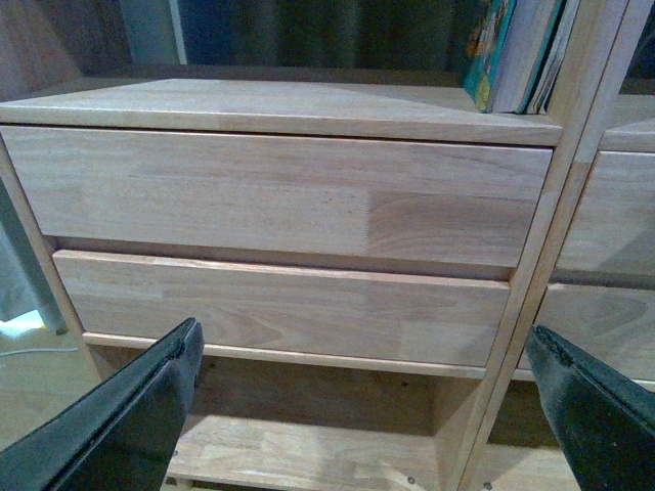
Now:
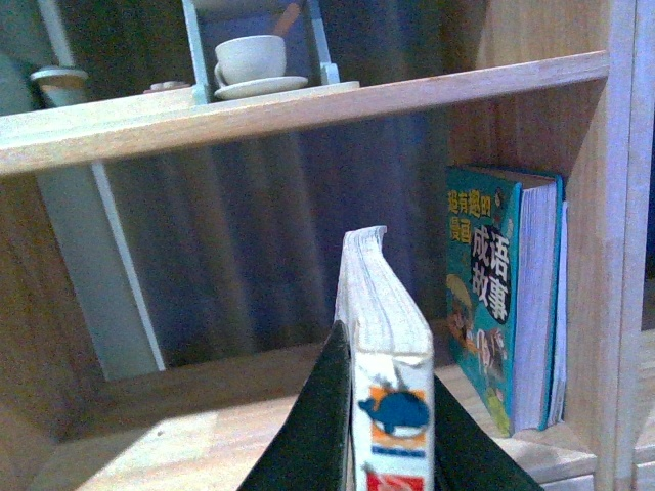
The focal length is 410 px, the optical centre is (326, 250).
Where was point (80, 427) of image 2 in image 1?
[101, 73]
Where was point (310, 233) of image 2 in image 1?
out of view
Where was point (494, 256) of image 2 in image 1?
out of view
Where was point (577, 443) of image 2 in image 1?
[549, 122]
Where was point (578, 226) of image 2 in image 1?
out of view
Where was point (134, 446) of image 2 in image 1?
[143, 83]
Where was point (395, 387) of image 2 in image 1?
moved
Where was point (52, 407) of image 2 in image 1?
[75, 35]
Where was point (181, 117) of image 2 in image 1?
out of view
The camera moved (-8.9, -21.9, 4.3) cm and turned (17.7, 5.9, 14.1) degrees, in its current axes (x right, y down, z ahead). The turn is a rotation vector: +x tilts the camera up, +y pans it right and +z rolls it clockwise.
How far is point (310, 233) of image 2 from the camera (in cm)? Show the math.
Same point in image 1: out of view, so can't triangulate
Estimated depth ≈ 68.7 cm
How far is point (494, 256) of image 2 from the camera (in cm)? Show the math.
Same point in image 1: out of view, so can't triangulate
Estimated depth ≈ 37.9 cm
